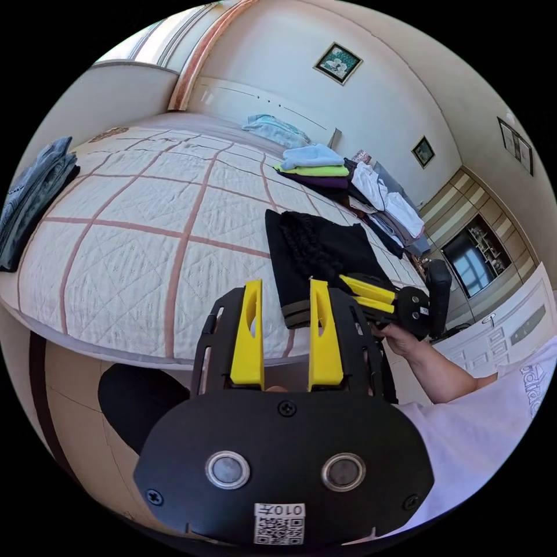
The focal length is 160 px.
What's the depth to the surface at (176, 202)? I'd estimate 311 millimetres.
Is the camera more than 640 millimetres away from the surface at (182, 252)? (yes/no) No
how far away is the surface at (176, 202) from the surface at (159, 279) I'd say 217 millimetres.
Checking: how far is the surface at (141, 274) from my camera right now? 205 millimetres, roughly.
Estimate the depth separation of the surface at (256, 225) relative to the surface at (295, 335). That's about 99 millimetres.
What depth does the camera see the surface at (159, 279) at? The surface at (159, 279) sits about 219 millimetres away.
